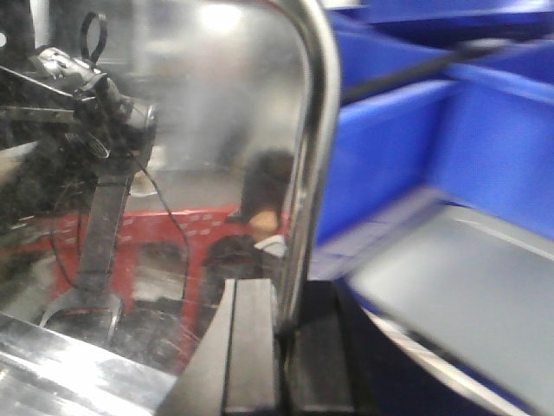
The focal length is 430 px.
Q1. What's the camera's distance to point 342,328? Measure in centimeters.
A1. 9.2

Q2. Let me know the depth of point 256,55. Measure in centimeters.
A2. 11.5

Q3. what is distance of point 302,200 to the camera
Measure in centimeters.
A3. 10.4

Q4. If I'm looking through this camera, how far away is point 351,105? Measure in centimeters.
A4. 46.1

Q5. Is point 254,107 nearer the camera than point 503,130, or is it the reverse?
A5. point 254,107

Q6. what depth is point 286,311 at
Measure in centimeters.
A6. 9.8

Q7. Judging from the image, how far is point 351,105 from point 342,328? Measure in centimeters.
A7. 39.5

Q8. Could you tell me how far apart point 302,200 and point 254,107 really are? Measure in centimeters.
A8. 17.8

